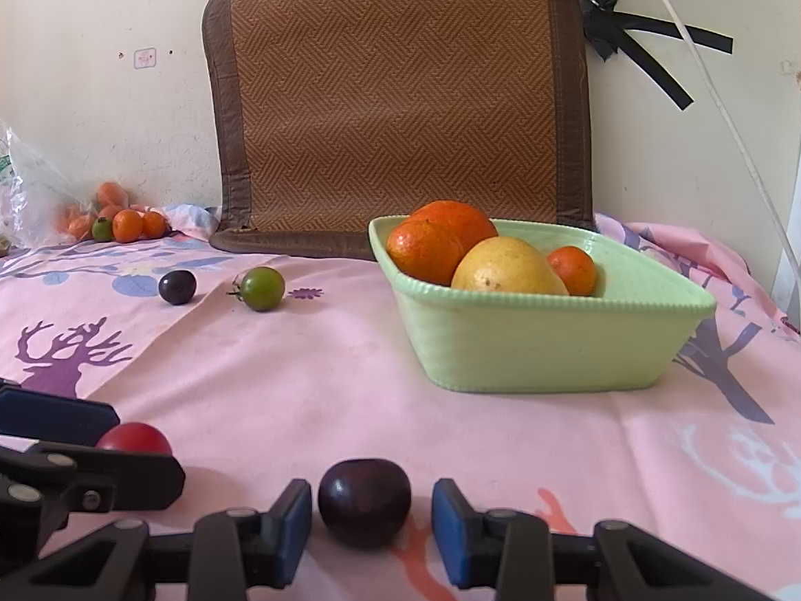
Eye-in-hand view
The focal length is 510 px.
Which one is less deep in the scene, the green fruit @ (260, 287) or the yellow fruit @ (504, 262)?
It's the yellow fruit.
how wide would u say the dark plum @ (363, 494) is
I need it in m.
roughly 0.028 m
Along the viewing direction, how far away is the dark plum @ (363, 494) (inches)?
5.8 in.
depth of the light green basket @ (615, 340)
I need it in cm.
It's roughly 21.4 cm from the lens.
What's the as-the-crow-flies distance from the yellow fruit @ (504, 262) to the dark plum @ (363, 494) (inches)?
Straight line: 5.1 in.
